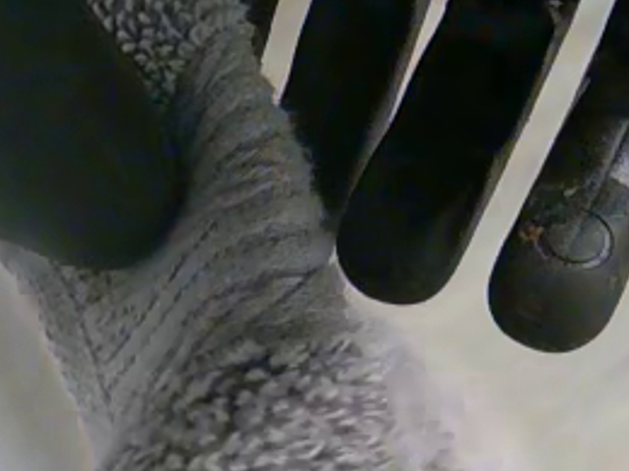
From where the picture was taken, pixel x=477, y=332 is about 0.566 meters away.
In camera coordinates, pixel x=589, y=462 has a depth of 0.546 meters.
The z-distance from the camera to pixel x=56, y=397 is 0.605 meters.
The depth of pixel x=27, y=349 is 0.612 meters.
